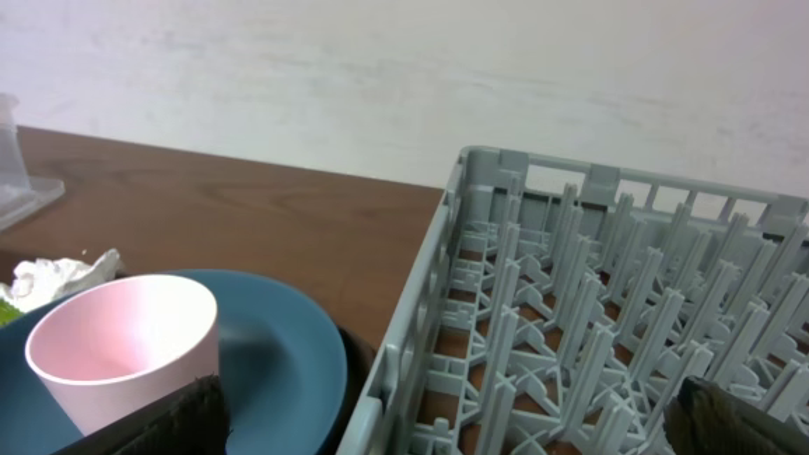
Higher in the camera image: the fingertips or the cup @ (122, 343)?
The cup @ (122, 343)
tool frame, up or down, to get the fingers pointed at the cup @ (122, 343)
Down
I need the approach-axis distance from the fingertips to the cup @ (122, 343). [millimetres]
124 millimetres
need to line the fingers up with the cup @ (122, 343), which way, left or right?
Left
